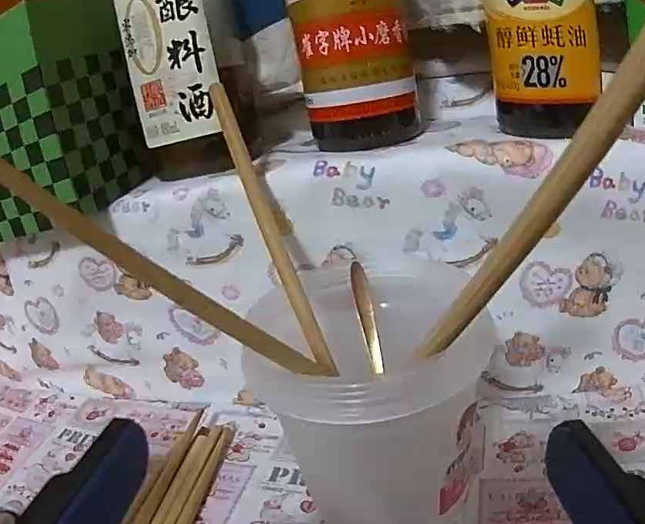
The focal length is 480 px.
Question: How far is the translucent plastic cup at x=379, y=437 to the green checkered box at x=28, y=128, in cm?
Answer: 23.6 cm.

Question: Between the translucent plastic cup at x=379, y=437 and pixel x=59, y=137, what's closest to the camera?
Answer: The translucent plastic cup at x=379, y=437.

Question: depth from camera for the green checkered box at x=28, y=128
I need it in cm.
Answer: 21.8 cm.

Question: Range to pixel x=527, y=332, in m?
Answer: 0.236 m.

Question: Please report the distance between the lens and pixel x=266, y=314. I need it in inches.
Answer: 7.7 in.

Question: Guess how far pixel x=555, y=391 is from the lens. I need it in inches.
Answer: 9.8 in.

